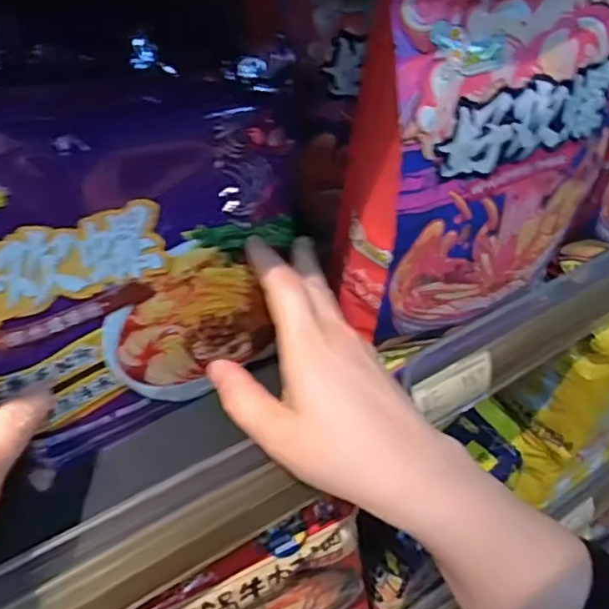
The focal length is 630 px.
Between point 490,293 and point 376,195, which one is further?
point 490,293

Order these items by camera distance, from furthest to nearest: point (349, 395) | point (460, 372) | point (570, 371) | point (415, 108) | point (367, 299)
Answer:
point (570, 371)
point (460, 372)
point (367, 299)
point (349, 395)
point (415, 108)

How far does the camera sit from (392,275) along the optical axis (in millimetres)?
347

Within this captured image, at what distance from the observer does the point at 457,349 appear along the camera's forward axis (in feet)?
1.415

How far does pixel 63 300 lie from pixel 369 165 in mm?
167

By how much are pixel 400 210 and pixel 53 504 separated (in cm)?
25.2

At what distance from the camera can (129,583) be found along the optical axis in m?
0.359

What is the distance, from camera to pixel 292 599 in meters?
0.468

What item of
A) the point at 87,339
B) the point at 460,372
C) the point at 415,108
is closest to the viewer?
the point at 415,108

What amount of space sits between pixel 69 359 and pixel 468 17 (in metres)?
0.259

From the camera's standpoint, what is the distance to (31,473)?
0.368 metres

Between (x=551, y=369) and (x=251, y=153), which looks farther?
(x=551, y=369)

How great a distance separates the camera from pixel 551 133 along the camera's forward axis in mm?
331

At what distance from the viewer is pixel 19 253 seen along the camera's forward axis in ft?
1.012

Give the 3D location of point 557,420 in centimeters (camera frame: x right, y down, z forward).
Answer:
(24.6, 11.2, 60.0)

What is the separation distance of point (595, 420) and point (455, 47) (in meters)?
0.458

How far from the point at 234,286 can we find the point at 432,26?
0.590 feet

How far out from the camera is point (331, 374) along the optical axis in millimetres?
306

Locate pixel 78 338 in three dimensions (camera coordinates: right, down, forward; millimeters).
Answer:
(-113, 16, 334)

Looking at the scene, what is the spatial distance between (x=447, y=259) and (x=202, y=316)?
0.143 m

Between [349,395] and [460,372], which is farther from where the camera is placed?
[460,372]

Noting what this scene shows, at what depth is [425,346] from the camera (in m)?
0.414

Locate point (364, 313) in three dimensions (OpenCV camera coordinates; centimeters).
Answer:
(3.8, 0.5, 39.1)
